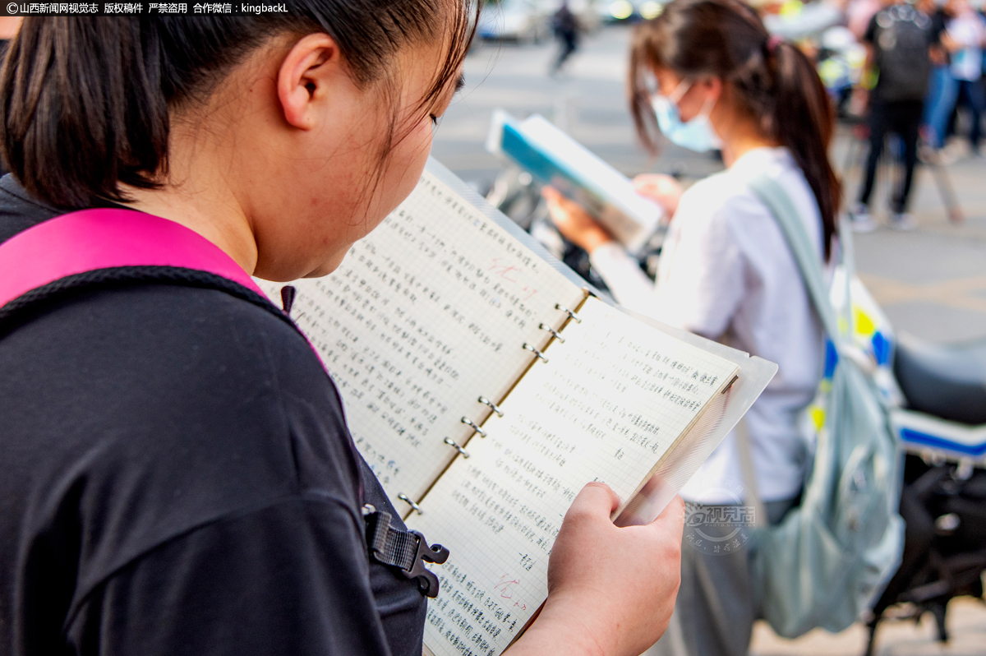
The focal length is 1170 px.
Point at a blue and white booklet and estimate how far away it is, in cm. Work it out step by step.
Location: (577, 174)
Edges: (494, 117), (654, 230)
Size in the image = sqrt((654 - 494)^2 + (230 - 117)^2) = 196 px
True size ≈ 22.5 cm
Distance from the camera = focal length * true size / size in the image = 1170 * 22.5 / 196 = 134.3 cm
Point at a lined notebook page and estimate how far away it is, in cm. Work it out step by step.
Location: (427, 330)
Edges: (370, 467), (477, 212)
Size in the image = sqrt((477 - 370)^2 + (467 - 212)^2) = 277 px
True size ≈ 21.5 cm
Distance from the camera = focal length * true size / size in the image = 1170 * 21.5 / 277 = 90.8 cm
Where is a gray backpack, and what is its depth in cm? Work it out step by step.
Location: (841, 475)
Edges: (778, 183), (833, 630)
Size in the image = sqrt((833 - 778)^2 + (630 - 183)^2) = 450 px
True size ≈ 51.0 cm
Distance from the camera = focal length * true size / size in the image = 1170 * 51.0 / 450 = 132.6 cm
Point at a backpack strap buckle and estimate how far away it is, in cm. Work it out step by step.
Location: (403, 549)
Edges: (363, 514), (438, 581)
Size in the image = sqrt((438 - 363)^2 + (581 - 514)^2) = 101 px
True size ≈ 6.6 cm
Distance from the camera = focal length * true size / size in the image = 1170 * 6.6 / 101 = 76.5 cm
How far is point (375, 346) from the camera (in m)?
0.917
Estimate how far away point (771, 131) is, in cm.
138.8
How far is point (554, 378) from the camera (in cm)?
87.2
